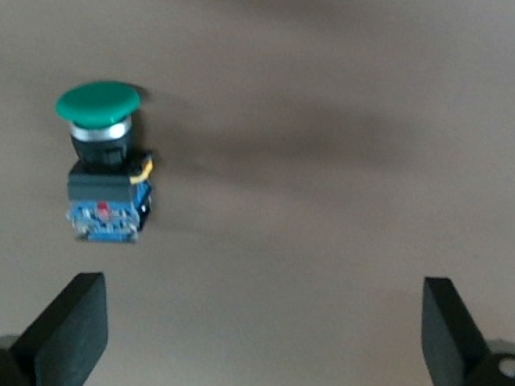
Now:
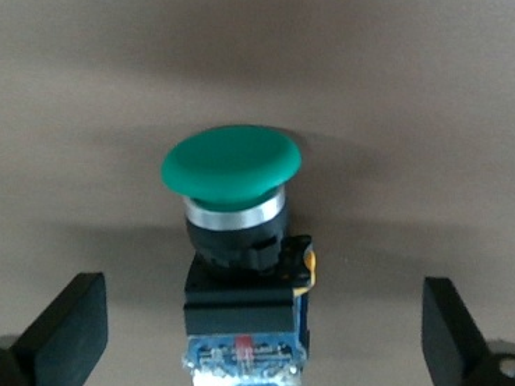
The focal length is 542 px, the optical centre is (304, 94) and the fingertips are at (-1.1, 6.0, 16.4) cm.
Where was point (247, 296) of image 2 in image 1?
[104, 180]
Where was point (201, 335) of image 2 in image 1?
[77, 200]
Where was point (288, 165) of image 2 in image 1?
[130, 106]
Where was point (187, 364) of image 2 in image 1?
[69, 218]
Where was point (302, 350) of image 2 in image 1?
[136, 214]
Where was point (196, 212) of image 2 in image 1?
[74, 129]
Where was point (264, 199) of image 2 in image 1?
[113, 125]
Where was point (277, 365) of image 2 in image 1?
[122, 222]
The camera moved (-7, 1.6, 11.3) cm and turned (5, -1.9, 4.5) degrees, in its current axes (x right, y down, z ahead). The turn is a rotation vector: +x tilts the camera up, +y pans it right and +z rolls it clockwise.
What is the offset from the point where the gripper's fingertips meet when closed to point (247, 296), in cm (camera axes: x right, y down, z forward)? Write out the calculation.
Match in image 1: (104, 180)
Lens distortion: small
Without the rotation = (104, 180) rotated by (-5, 1.9, -4.5) degrees = (130, 243)
Parallax in x = 130 − 247 = -117 px
Pixels from centre = 130 − 304 = -174 px
Depth = (focal length × move right − pixels from centre × move ahead) ÷ parallax = (542 × (-7) − (-174) × 11.3) ÷ (-117) = (-3794 − (-1966.2)) ÷ (-117) = -1827.8 ÷ (-117) = 15.6 cm
Right of the camera = (x − centre x) × depth ÷ focal length = (247 − 304) × 15.6 ÷ 542 = -1.6 cm
Down from the camera = (y − centre y) × depth ÷ focal length = (296 − 94) × 15.6 ÷ 542 = 5.8 cm
Offset = (right, down, depth) − fingertips = (-1.6, 5.8, 15.6) − (-1.1, 6.0, 16.4) = (-0.5, -0.2, -0.8) cm
Is that point where the fingertips would close? yes
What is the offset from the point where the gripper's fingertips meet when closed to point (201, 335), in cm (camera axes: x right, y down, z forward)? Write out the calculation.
Match in image 1: (77, 200)
Lens distortion: small
Without the rotation = (77, 200) rotated by (-5, 1.9, -4.5) degrees = (104, 265)
Parallax in x = 104 − 201 = -97 px
Pixels from centre = 104 − 304 = -200 px
Depth = (focal length × move right − pixels from centre × move ahead) ÷ parallax = (542 × (-7) − (-200) × 11.3) ÷ (-97) = (-3794 − (-2260)) ÷ (-97) = -1534 ÷ (-97) = 15.8 cm
Right of the camera = (x − centre x) × depth ÷ focal length = (201 − 304) × 15.8 ÷ 542 = -3.0 cm
Down from the camera = (y − centre y) × depth ÷ focal length = (335 − 94) × 15.8 ÷ 542 = 7.0 cm
Offset = (right, down, depth) − fingertips = (-3.0, 7.0, 15.8) − (-1.1, 6.0, 16.4) = (-1.9, 1.0, -0.6) cm
Is that point where the fingertips would close? maybe
